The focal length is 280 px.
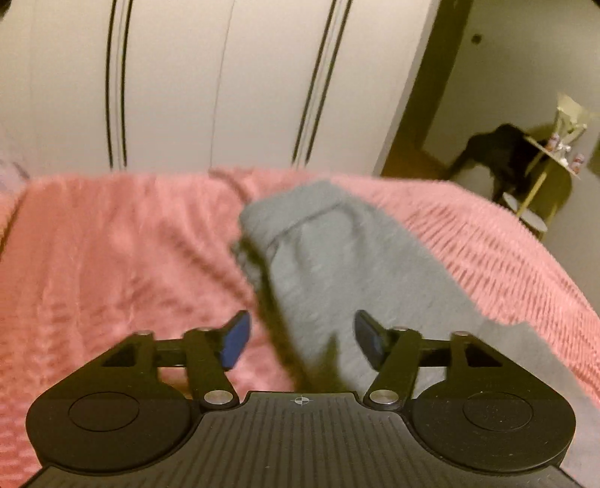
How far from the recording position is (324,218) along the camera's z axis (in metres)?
0.261

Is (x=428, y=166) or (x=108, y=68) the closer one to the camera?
(x=108, y=68)

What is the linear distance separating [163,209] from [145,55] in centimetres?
79.6

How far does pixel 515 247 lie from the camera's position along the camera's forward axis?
17.73 inches

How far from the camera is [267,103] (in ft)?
3.234

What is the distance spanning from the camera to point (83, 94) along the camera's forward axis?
25.57 inches

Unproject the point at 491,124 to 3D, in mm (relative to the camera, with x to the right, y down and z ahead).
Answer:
(1453, -987, 1630)

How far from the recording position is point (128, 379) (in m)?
0.060

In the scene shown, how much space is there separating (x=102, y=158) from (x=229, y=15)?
0.707 meters

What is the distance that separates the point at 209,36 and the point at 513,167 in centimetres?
178.9

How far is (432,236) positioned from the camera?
0.408 m

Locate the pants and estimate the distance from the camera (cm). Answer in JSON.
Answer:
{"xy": [338, 263], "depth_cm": 23.3}

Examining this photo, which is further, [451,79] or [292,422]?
[451,79]

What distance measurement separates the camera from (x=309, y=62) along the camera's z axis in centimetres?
91.7

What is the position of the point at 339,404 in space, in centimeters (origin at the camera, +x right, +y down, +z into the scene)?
(0.9, 3.6, 6.0)

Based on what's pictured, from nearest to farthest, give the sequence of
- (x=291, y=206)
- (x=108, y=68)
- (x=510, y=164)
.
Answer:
(x=291, y=206), (x=108, y=68), (x=510, y=164)

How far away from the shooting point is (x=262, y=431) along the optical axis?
5.1 cm

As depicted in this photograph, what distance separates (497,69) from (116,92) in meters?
2.425
